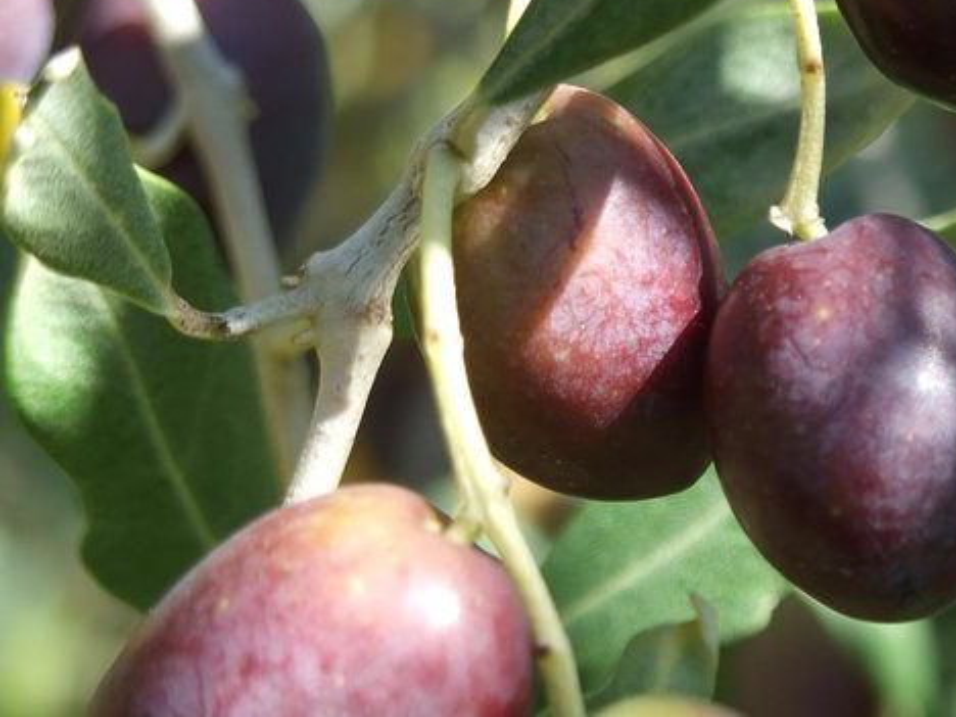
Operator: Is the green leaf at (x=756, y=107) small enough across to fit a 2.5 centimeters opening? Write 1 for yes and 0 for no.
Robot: 1
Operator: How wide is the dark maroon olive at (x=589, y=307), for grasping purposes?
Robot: 1.3 centimeters
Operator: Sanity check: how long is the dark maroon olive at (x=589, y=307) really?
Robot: 2.1 centimeters
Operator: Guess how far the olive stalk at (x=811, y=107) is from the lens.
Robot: 18.6 centimeters
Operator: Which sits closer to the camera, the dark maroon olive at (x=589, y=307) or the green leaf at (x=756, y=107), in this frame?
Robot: the dark maroon olive
